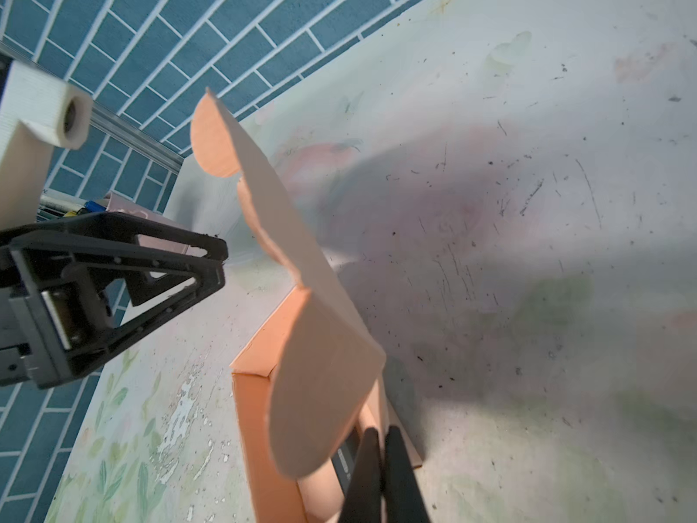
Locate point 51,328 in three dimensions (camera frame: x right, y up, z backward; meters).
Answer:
(-0.133, -0.029, -0.146)

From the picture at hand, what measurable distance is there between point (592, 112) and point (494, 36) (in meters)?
0.14

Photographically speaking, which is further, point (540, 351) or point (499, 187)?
point (499, 187)

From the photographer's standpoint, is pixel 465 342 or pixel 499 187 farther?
pixel 499 187

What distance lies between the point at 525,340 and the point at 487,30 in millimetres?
287

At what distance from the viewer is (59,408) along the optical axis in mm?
574

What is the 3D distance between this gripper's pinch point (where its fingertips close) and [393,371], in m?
0.13

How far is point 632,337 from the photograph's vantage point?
0.461 feet

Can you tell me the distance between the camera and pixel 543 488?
0.464 feet

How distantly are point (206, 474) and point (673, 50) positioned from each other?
50.4 centimetres

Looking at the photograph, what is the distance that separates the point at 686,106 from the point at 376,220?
22.3cm

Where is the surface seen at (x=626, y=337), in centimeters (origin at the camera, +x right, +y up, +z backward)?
(14.9, -3.8, -14.2)

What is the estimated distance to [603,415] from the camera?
13.7 cm

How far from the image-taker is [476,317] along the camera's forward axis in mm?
195

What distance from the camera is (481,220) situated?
0.22m

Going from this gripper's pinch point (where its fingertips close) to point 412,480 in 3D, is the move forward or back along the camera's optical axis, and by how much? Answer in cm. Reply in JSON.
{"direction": "back", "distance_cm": 2.4}

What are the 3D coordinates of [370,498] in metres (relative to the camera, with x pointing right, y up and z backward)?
(0.005, -0.050, -0.065)

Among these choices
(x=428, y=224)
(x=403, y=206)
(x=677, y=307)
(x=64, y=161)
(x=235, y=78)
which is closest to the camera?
(x=677, y=307)

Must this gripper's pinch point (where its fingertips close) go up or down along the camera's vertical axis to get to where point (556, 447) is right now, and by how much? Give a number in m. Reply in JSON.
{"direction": "down", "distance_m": 0.039}

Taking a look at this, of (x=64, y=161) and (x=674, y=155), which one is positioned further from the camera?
(x=64, y=161)

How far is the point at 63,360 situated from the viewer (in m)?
0.15

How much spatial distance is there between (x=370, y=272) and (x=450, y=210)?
8.7cm

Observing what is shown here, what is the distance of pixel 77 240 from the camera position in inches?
5.87

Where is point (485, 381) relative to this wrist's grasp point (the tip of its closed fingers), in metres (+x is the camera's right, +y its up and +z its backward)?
(0.077, -0.017, -0.084)

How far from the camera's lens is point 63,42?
1.852ft

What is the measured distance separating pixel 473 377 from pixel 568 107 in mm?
197

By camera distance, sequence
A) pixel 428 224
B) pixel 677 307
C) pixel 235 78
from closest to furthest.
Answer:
1. pixel 677 307
2. pixel 428 224
3. pixel 235 78
